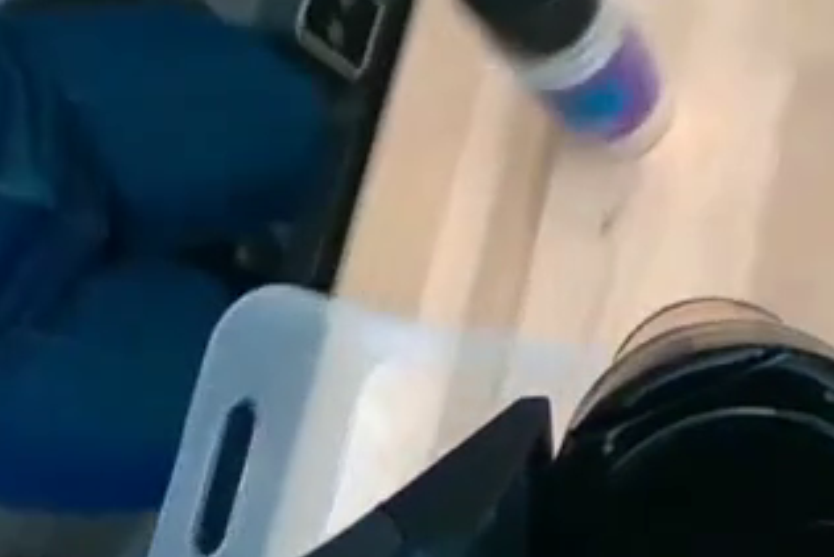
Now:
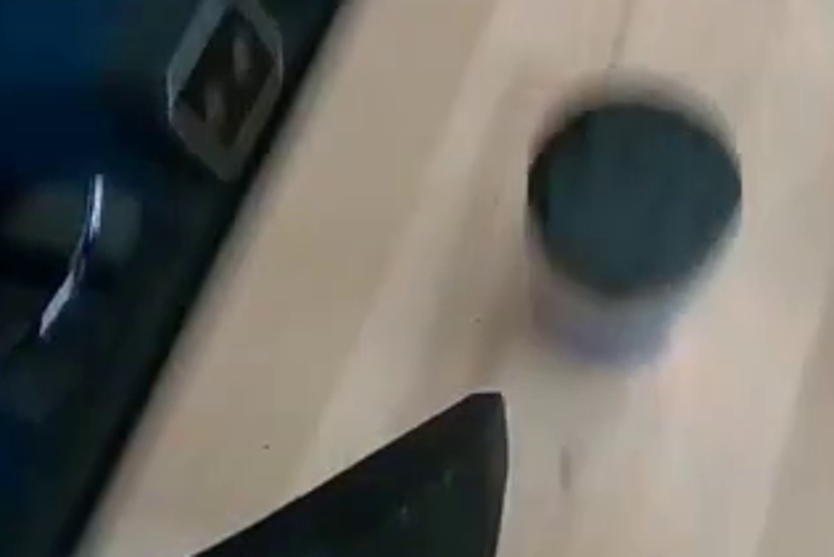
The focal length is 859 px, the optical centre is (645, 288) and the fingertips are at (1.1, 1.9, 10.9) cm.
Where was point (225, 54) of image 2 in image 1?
out of view
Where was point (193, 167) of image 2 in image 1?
[332, 78]
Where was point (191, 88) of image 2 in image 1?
[314, 20]
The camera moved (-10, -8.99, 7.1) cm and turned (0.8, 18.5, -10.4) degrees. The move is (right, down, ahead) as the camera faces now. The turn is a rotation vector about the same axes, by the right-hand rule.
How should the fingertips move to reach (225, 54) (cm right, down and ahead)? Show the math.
In image 1: out of view, so can't triangulate
Depth ≈ 24.9 cm
Right of the camera ≈ -12.3 cm
Down from the camera ≈ -6.9 cm
Offset = (right, down, depth) - fingertips = (-12.3, -6.9, 24.9) - (1.1, 1.9, 10.9) = (-13.4, -8.8, 14.0) cm
Between the fingers? no
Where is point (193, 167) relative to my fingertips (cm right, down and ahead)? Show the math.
In image 1: (332, 78)
Lens distortion: small
With the camera's turn undone = (332, 78) rotated by (-0.8, -18.5, 10.4) degrees = (21, -39)
Shift in y = -39 - 167 = -206 px
Pixels from centre = -39 - 288 = -327 px
Depth = (focal length · move down - pixels from centre · move ahead) / shift = (859 · (-8.99) - (-327) · 7.1) / (-206) = (-7722.41 - (-2321.7)) / (-206) = -5400.71 / (-206) = 26.2 cm
Right of the camera = (x - centre x) · depth / focal length = (193 - 645) · 26.2 / 859 = -13.8 cm
Down from the camera = (y - centre y) · depth / focal length = (167 - 288) · 26.2 / 859 = -3.7 cm
Offset = (right, down, depth) - fingertips = (-13.8, -3.7, 26.2) - (1.1, 1.9, 10.9) = (-14.9, -5.6, 15.3) cm
Between the fingers? no
